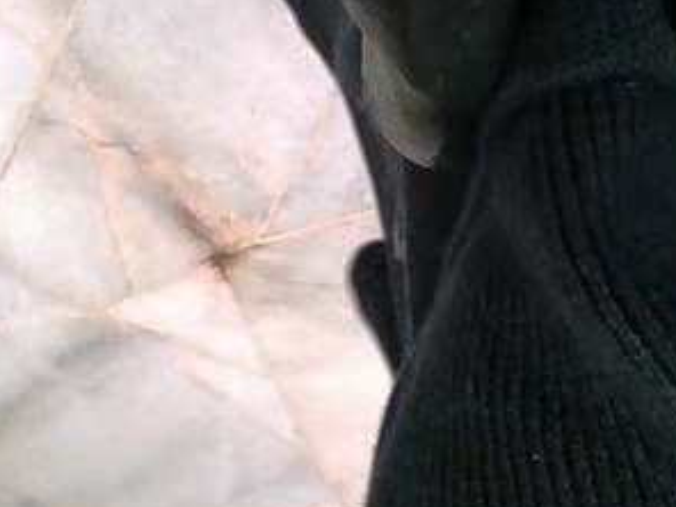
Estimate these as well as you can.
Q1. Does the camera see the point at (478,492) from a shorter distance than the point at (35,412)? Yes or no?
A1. yes

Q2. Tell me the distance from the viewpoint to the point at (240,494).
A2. 45.1 inches

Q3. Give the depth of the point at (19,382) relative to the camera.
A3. 40.7 inches

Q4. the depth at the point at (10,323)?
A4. 38.9 inches

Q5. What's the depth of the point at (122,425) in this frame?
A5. 42.2 inches

